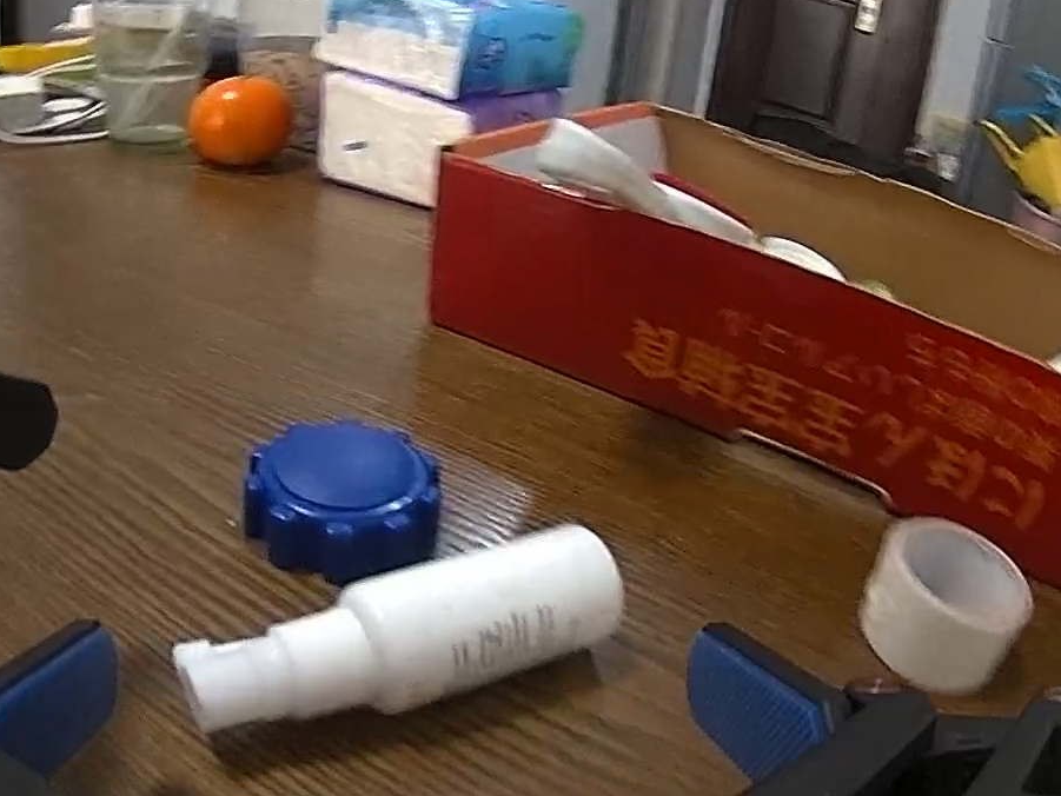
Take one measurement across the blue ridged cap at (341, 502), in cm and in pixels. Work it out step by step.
Actual size ≈ 5.1 cm
Opposite edges: (243, 502), (442, 502)
Apparent size = 442 - 243 = 199 px
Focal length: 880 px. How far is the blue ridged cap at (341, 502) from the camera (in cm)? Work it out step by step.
Depth = focal length · actual size / apparent size = 880 · 5.1 / 199 = 22.6 cm
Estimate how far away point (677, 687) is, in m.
0.196
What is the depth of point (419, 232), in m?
0.441
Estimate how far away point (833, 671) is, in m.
0.202
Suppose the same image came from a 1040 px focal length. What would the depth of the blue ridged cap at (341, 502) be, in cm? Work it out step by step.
Depth = focal length · actual size / apparent size = 1040 · 5.1 / 199 = 26.7 cm
